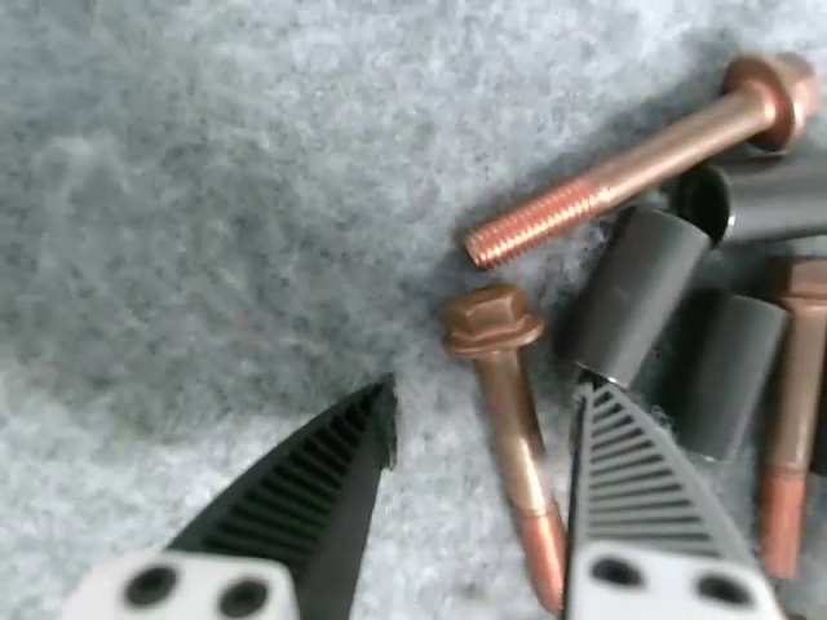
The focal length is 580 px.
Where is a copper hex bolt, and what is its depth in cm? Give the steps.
Position in the image: (803, 283)
Edge pixels: (782, 578), (804, 261)
Size in pixels = sqrt((804 - 782)**2 + (578 - 261)**2) = 318 px
Actual size ~ 7.1 cm
Distance = focal length * actual size / size in pixels = 580 * 7.1 / 318 = 12.9 cm
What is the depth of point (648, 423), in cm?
9.8
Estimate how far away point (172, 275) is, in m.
0.113
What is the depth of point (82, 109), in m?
0.108
